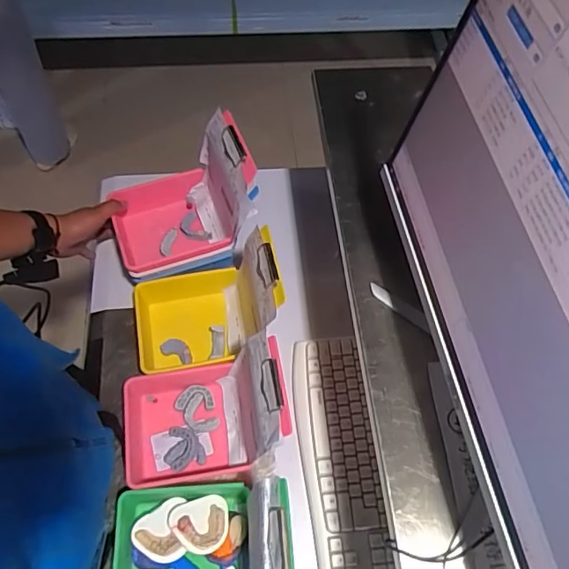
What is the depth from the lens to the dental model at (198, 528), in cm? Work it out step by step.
Edges: (202, 496), (202, 555)
Real size parallel to the image plane ≈ 7.7 cm
Apparent size = 555 - 496 = 59 px
Focal length ≈ 500 px
Depth = focal length * real size / apparent size = 500 * 7.7 / 59 = 65.3 cm
